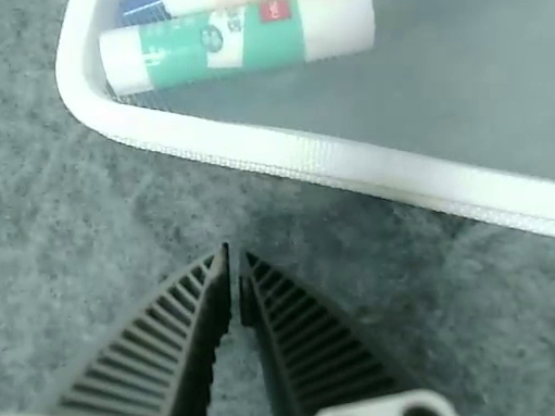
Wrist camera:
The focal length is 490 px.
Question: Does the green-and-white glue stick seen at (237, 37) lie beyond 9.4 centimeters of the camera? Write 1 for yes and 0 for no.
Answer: 1

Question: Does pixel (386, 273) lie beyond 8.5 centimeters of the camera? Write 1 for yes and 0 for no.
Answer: 1

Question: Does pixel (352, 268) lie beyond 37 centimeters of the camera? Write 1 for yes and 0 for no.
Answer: 0

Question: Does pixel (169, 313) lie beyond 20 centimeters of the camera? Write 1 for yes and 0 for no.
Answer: 0

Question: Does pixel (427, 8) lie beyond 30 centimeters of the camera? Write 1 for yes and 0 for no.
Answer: 0

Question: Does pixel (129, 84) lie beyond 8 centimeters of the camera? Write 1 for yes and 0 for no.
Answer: 1

